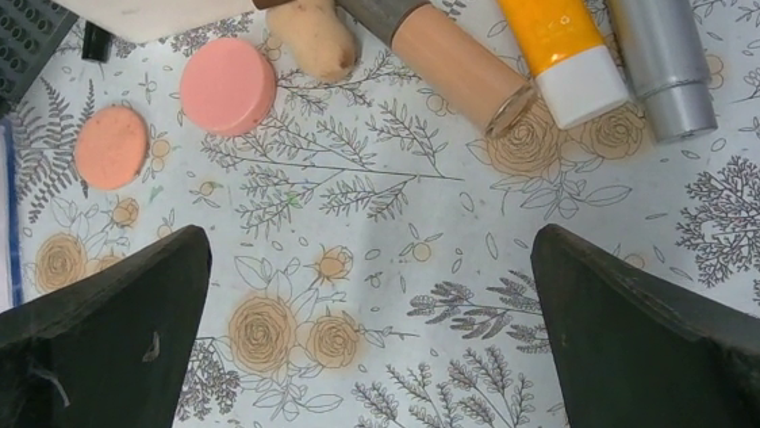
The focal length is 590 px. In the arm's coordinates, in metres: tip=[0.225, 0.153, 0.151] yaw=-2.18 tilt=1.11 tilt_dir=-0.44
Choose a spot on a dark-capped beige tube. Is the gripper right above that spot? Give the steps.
Dark-capped beige tube: at (469, 77)
Going straight down, the gripper lands at: (470, 263)
Error right in the picture ≈ 0.008 m
Error up in the picture ≈ 0.083 m
Picture right, in the arm's axes = (cos(yaw), sin(yaw)) = (cos(-2.18), sin(-2.18)) = (-0.572, -0.820)
Picture up, in the arm's axes = (-sin(yaw), cos(yaw)) = (0.820, -0.572)
Move = error right × picture right + error up × picture up = 0.008 × (-0.572, -0.820) + 0.083 × (0.820, -0.572) = (0.063, -0.054) m
Target = tip + move = (0.225, 0.153) + (0.063, -0.054) = (0.288, 0.099) m
Distance to move = √(0.063² + (-0.054)²) = 0.083 m
Lined up (within 0.02 m)? 0.083 ≥ 0.02, so no
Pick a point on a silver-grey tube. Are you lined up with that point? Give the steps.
Silver-grey tube: at (652, 16)
Going straight down, the gripper lands at: (470, 263)
Error right in the picture ≈ 0.088 m
Error up in the picture ≈ 0.101 m
Picture right, in the arm's axes = (cos(yaw), sin(yaw)) = (cos(-2.18), sin(-2.18)) = (-0.572, -0.820)
Picture up, in the arm's axes = (-sin(yaw), cos(yaw)) = (0.820, -0.572)
Move = error right × picture right + error up × picture up = 0.088 × (-0.572, -0.820) + 0.101 × (0.820, -0.572) = (0.032, -0.130) m
Target = tip + move = (0.225, 0.153) + (0.032, -0.130) = (0.257, 0.023) m
Distance to move = √(0.032² + (-0.130)²) = 0.134 m
Lined up (within 0.02 m)? 0.134 ≥ 0.02, so no
